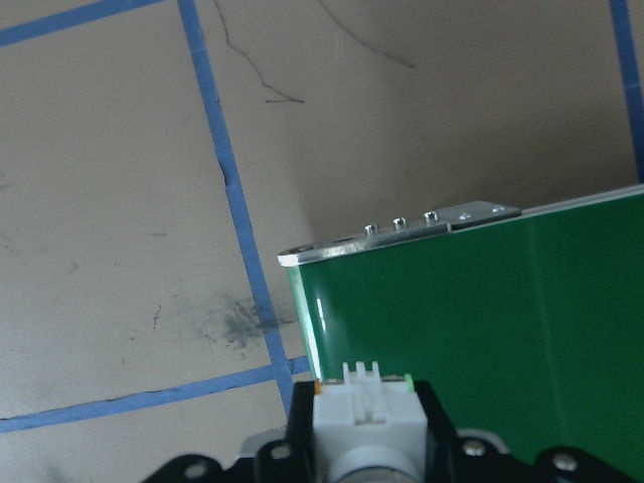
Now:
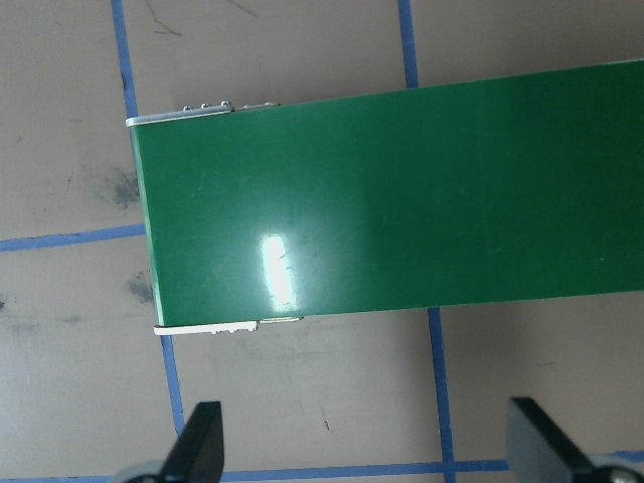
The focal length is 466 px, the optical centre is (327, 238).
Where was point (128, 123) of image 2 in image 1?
[286, 260]
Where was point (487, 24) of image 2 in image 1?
out of view
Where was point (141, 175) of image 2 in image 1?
[311, 334]
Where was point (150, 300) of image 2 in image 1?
hidden
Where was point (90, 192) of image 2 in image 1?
[188, 331]
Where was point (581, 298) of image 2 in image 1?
out of view
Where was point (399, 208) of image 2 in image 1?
out of view
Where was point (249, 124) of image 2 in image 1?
[475, 244]
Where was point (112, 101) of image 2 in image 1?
[209, 202]
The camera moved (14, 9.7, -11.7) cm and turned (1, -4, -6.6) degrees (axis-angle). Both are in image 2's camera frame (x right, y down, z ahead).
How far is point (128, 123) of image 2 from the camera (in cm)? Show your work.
Match in image 1: (286, 260)
Lens distortion: small
With the camera's turn undone = (286, 260) rotated by (-1, 4, 6.6) degrees = (316, 265)
Shift in x = 316 - 128 = 188 px
Pixels from centre = 316 - 327 = -11 px
Depth = (focal length × move right - pixels from centre × move ahead) / shift = (466 × 14 - (-11) × (-11.7)) / 188 = (6524 - 128.7) / 188 = 6395.3 / 188 = 34.0 cm
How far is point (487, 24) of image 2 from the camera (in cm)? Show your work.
Match in image 1: out of view, so can't triangulate
Depth by eye ≈ 36.9 cm
